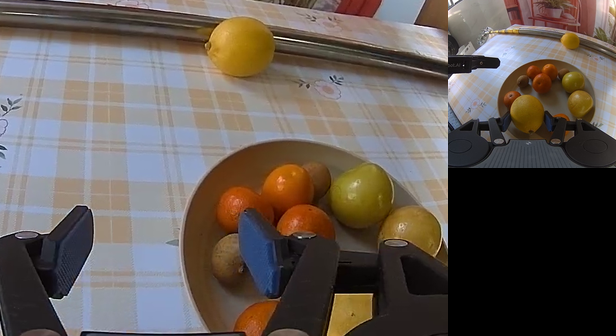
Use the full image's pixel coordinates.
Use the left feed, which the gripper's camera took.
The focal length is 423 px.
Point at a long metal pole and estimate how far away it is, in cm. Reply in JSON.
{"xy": [87, 13], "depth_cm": 39.4}
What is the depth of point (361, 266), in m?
0.090
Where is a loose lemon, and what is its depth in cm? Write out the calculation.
Location: (240, 45)
Endpoints: (205, 43), (274, 51)
Size in the image = sqrt((274 - 205)^2 + (51 - 43)^2) = 69 px
Physical size ≈ 6.4 cm
Distance from the camera = focal length * physical size / size in the image = 423 * 6.4 / 69 = 39.2 cm
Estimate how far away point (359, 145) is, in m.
0.354
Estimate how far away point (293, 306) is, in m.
0.070
